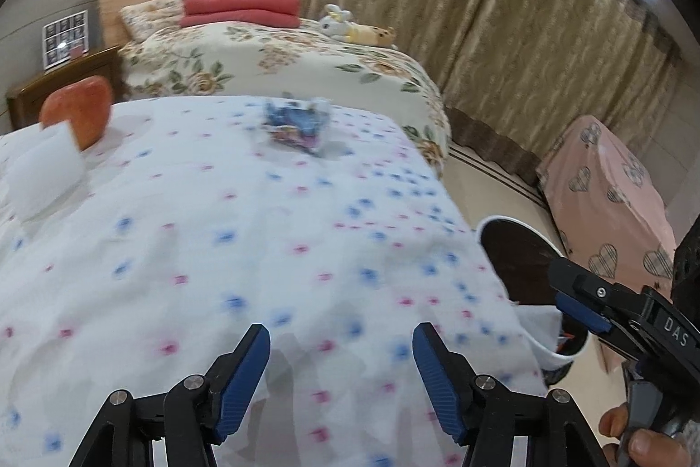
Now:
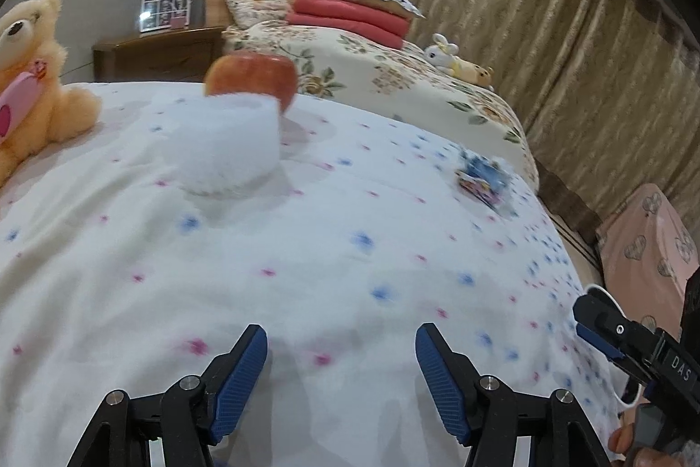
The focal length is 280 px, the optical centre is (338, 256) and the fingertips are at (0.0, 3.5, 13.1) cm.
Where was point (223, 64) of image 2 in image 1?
[49, 100]
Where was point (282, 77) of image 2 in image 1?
[86, 100]
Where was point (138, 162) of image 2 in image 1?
[3, 205]
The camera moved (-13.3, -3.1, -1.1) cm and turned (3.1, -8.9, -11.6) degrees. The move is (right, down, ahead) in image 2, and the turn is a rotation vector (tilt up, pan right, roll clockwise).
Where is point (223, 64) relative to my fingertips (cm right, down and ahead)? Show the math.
Match in image 1: (49, 100)
Lens distortion: too large to triangulate
Depth ~ 18.3 cm
Right of the camera ~ -9.8 cm
Down from the camera ~ -16.4 cm
From the fingertips = (right, down, depth) - fingertips = (-9.8, -16.4, 18.3) - (0.0, 3.5, 13.1) = (-9.8, -19.9, 5.2) cm
Would the fingertips close on that exact spot? no
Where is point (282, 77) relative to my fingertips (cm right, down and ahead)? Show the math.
Match in image 1: (86, 100)
Lens distortion: too large to triangulate
Depth ~ 20.3 cm
Right of the camera ~ -4.8 cm
Down from the camera ~ -15.4 cm
From the fingertips = (right, down, depth) - fingertips = (-4.8, -15.4, 20.3) - (0.0, 3.5, 13.1) = (-4.8, -18.9, 7.2) cm
Would the fingertips close on that exact spot? no
